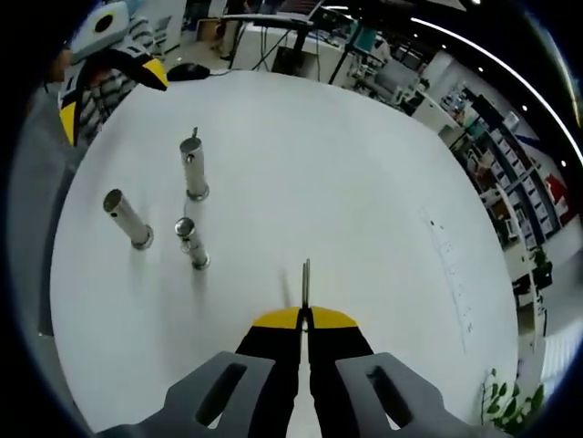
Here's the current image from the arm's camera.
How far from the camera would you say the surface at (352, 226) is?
That's 22.6 cm.
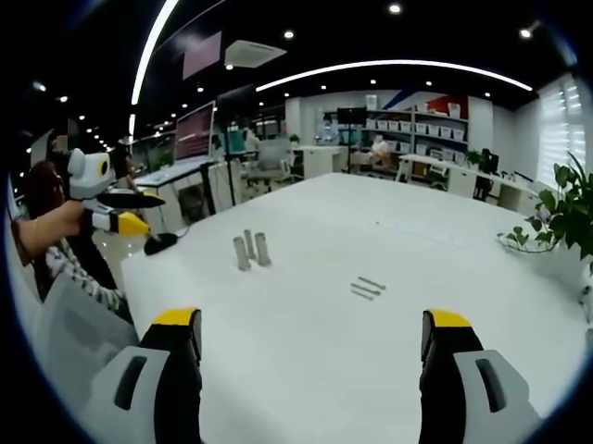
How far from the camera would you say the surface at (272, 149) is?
That's 288.7 cm.
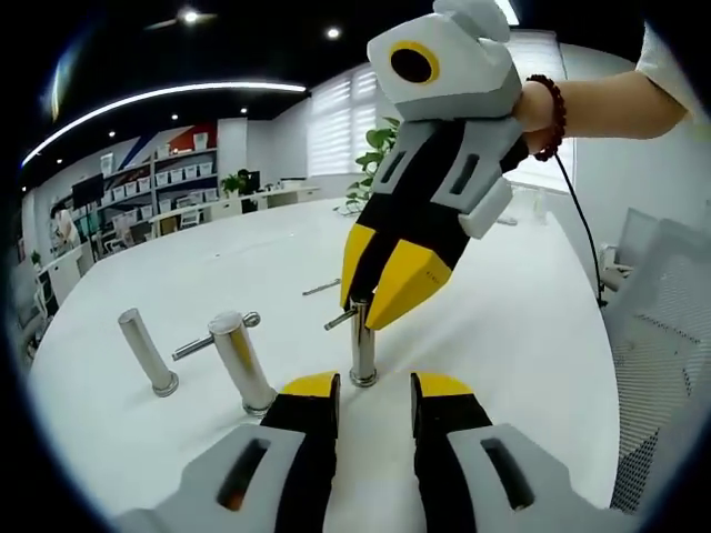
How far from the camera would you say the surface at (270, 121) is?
That's 465.1 cm.
